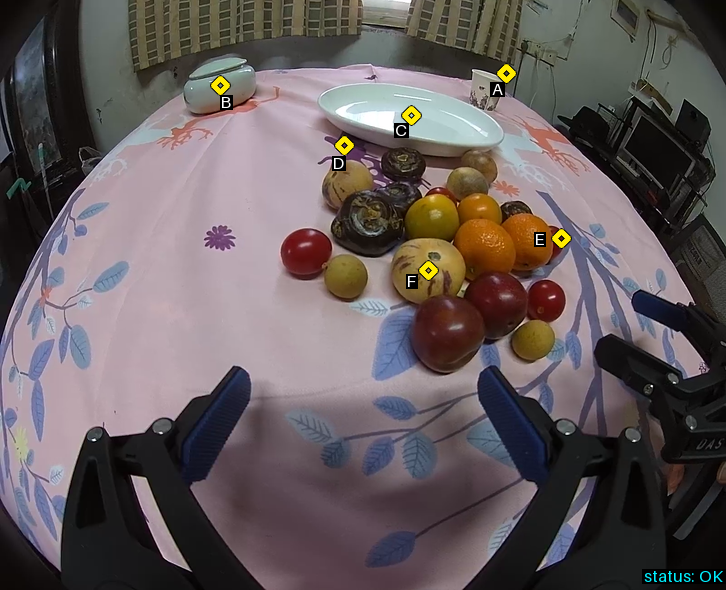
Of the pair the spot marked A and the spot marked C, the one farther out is the spot marked A.
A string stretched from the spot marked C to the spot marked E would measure 11.4 inches.
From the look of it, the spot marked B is 12.9 inches from the camera.
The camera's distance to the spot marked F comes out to 6.0 inches.
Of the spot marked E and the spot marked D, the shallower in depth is the spot marked E.
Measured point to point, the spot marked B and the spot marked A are 47.0 inches apart.
